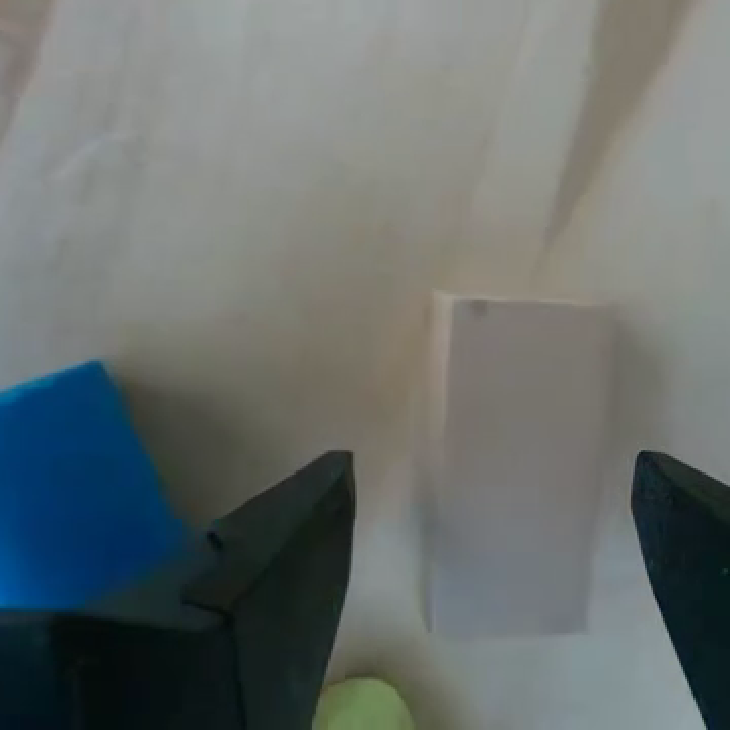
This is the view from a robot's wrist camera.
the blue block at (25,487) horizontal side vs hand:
left
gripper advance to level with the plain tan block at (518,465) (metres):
0.011
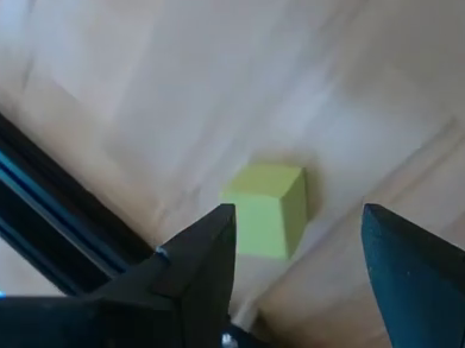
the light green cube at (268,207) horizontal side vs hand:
left
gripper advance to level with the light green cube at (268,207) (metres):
0.049
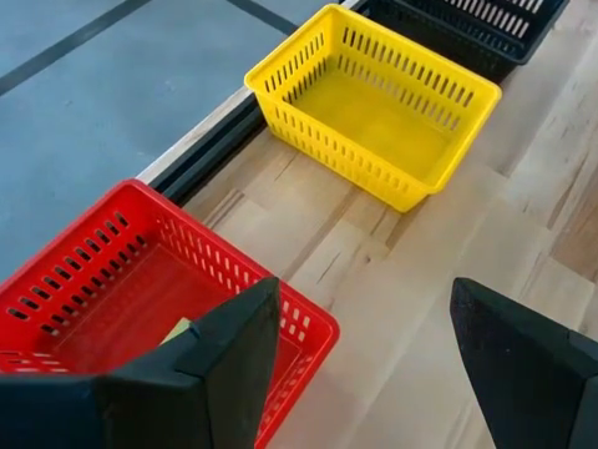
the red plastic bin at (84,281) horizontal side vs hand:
left
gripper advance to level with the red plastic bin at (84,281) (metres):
0.116
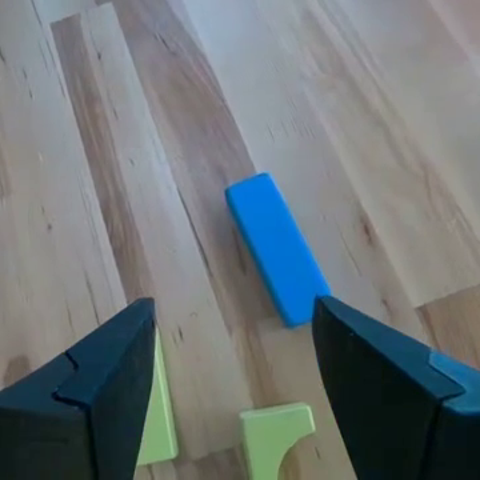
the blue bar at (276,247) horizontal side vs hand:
right
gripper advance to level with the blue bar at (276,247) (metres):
0.095
